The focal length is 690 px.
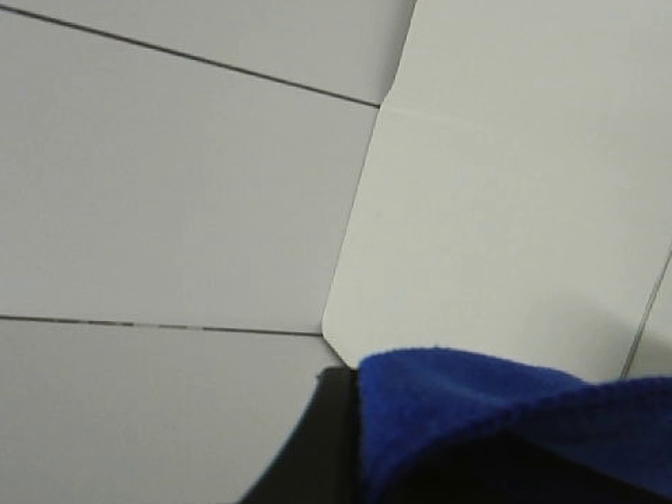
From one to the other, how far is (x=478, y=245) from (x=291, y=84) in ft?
1.120

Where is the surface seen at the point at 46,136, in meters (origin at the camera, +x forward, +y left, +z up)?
(0.836, 0.344, 0.138)

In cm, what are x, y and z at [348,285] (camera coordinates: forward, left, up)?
(113.2, -2.1, -5.5)

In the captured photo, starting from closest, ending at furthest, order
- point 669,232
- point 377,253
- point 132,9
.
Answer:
point 669,232 < point 132,9 < point 377,253

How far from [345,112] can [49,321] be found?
502mm

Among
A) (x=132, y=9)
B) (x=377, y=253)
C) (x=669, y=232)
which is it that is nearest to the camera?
(x=669, y=232)

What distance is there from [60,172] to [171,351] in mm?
311

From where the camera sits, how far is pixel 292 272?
3.534 ft

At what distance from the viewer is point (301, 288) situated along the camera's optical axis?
109.8 cm

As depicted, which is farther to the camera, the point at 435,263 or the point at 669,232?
the point at 435,263

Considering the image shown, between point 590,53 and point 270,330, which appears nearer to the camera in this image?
point 590,53

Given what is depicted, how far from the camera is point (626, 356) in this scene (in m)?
0.638

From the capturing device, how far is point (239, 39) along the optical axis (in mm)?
884

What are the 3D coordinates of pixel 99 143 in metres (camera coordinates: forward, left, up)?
(0.864, 0.291, 0.135)

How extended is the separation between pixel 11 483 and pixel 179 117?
0.467 meters

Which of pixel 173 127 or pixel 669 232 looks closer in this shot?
pixel 669 232

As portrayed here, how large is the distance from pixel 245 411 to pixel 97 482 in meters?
0.224

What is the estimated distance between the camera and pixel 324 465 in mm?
85

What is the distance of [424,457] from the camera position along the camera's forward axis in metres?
0.086

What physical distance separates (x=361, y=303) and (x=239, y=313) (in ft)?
0.621

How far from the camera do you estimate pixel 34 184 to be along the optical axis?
0.852m

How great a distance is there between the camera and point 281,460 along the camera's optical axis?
0.087 metres

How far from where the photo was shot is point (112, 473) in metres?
0.823
